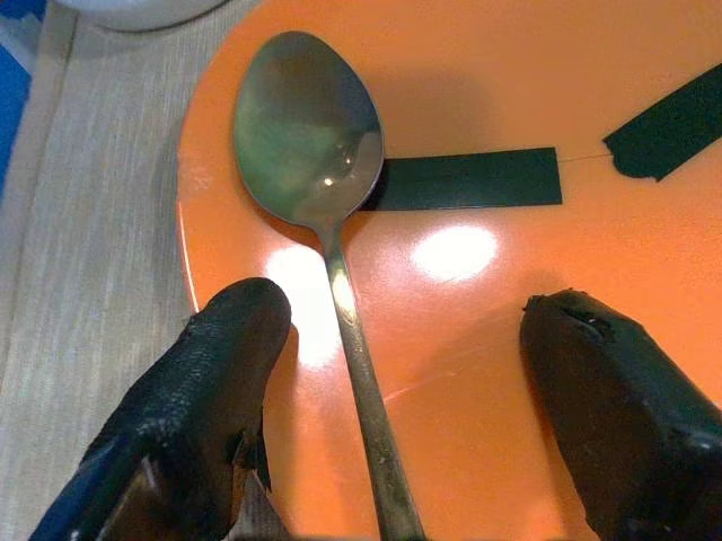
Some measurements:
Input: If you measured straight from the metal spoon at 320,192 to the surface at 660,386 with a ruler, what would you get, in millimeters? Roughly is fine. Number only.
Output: 87
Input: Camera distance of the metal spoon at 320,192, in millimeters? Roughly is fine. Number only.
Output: 123
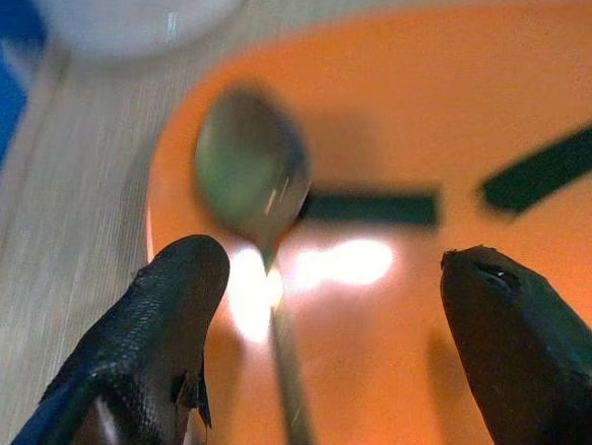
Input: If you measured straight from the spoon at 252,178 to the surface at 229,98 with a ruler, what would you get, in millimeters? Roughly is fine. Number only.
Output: 41
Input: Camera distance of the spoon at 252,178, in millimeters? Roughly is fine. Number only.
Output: 150
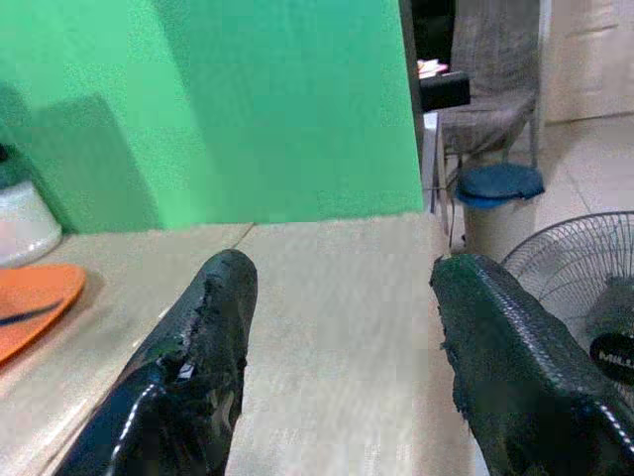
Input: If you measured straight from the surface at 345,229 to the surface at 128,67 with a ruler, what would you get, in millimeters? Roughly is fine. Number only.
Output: 310
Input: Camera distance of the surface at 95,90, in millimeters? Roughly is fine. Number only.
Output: 489
